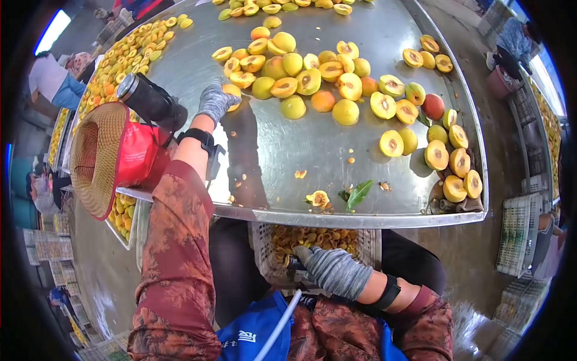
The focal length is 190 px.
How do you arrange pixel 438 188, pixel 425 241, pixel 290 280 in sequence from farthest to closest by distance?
1. pixel 425 241
2. pixel 290 280
3. pixel 438 188

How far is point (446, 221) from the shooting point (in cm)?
26.5

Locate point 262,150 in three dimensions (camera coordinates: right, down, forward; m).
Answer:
(-0.061, -0.047, 0.383)

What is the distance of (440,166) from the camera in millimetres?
299

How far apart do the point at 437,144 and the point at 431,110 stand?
0.325 ft

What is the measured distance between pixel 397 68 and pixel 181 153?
1.768 ft

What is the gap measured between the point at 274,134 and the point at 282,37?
0.268 metres

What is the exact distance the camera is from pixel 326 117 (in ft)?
1.264

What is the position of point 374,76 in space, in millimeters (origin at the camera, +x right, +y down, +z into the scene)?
(207, -241, 379)

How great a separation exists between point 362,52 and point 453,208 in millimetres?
460

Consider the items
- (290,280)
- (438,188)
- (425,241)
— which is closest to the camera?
(438,188)

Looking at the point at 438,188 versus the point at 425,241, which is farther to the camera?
the point at 425,241

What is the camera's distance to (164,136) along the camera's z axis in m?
0.425

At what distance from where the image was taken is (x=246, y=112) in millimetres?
404

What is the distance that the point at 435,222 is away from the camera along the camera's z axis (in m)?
0.272

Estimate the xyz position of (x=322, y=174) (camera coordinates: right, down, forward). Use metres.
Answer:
(0.062, 0.003, 0.363)

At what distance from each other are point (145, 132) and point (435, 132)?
28.53 inches

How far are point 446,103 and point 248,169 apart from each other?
550mm

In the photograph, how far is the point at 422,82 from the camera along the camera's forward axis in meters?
0.364

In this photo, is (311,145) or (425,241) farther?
(425,241)

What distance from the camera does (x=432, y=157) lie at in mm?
303

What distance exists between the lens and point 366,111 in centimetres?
37.7

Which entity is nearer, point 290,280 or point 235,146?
point 235,146
